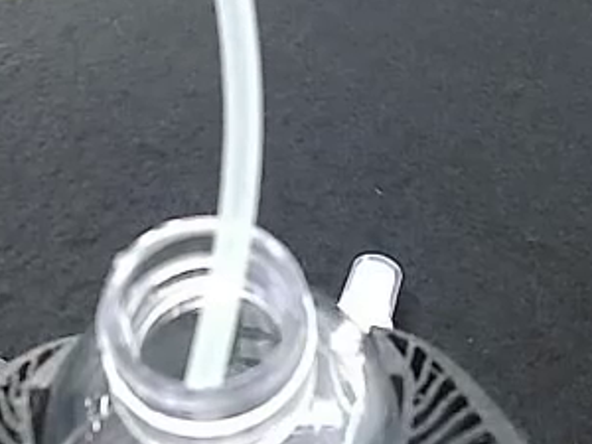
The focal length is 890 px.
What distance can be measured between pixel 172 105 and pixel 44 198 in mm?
65

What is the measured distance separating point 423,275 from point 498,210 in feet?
0.13

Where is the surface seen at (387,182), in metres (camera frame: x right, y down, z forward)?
(0.034, -0.015, 0.333)

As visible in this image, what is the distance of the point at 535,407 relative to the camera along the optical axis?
10.85 inches

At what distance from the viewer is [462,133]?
1.141ft

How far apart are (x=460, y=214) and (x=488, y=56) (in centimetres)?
8.7

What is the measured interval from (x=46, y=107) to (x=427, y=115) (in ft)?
0.51

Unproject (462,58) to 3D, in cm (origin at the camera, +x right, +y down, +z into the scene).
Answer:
(6.9, -6.8, 37.4)

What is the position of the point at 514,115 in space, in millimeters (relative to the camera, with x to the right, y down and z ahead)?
(85, -42, 352)

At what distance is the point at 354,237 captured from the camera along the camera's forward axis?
31.7 centimetres

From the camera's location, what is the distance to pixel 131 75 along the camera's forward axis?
1.224 feet

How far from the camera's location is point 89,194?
0.33 metres

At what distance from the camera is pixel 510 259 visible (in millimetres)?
310

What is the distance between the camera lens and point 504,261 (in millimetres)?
310

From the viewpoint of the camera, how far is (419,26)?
1.271 ft

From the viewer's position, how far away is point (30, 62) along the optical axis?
0.38 meters

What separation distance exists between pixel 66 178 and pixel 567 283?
18.5 centimetres
